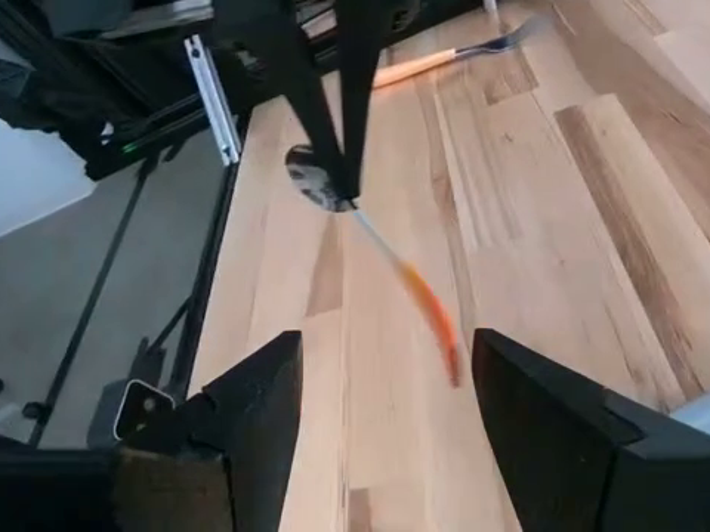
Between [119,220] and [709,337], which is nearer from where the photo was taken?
[709,337]

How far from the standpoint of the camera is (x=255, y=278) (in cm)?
41.7

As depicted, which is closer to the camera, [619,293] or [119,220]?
[619,293]

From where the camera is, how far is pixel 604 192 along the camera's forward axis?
1.044 ft

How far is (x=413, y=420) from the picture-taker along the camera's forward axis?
0.915 ft

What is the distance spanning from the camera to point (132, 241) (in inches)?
93.67

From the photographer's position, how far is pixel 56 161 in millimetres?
2769

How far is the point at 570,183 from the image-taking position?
334 mm

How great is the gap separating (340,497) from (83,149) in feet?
2.066

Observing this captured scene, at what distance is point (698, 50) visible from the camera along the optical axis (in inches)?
14.03

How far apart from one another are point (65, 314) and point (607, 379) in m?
2.500

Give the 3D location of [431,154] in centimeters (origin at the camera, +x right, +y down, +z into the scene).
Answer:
(6.6, -9.7, 41.7)

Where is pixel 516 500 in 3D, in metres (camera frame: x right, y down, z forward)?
(0.029, 0.042, 0.085)

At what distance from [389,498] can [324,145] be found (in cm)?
18.9

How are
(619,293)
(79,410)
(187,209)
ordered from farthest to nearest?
1. (187,209)
2. (79,410)
3. (619,293)

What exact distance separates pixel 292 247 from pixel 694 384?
29.9cm

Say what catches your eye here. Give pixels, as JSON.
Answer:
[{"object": "spoon", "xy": [422, 296]}]

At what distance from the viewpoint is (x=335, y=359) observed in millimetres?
328
